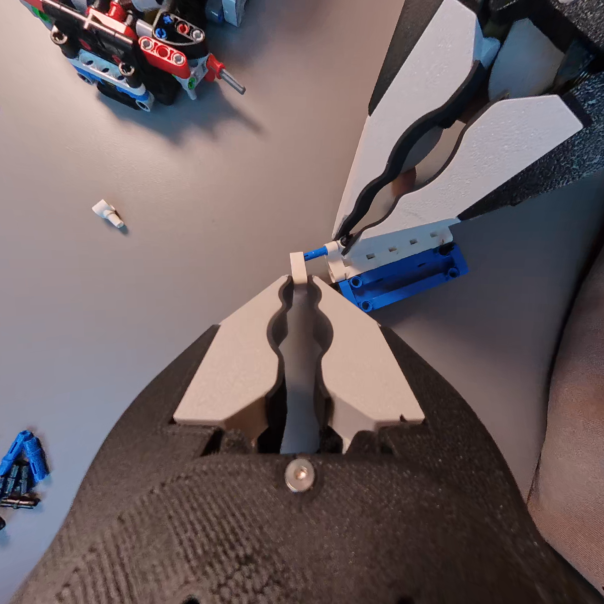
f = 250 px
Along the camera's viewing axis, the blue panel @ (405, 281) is 6.5 in out.
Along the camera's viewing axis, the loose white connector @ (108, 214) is 5.7 in out.
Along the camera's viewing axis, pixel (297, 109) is 6.5 in out.
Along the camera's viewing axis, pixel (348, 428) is 2.7 in out.
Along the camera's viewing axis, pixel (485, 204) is 3.9 in out.
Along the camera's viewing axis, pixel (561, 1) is 2.8 in out.
